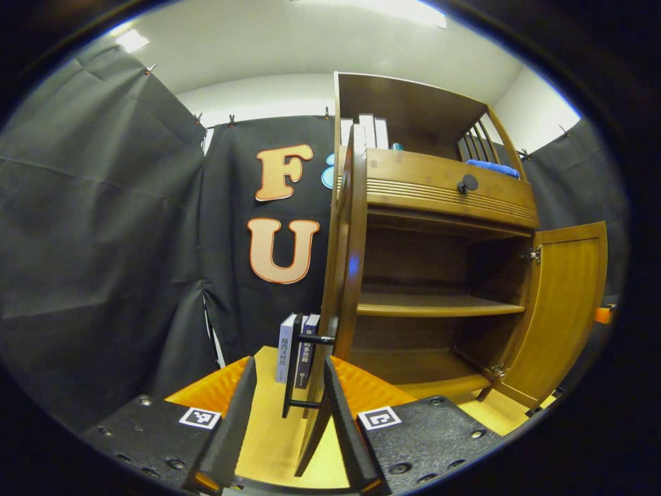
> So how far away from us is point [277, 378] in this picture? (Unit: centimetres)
63
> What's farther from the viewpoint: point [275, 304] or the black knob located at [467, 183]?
point [275, 304]
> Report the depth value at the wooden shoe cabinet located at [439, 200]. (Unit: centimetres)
43
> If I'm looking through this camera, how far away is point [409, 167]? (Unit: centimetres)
44
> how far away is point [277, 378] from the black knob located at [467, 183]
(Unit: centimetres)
86
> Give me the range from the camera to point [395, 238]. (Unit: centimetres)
78
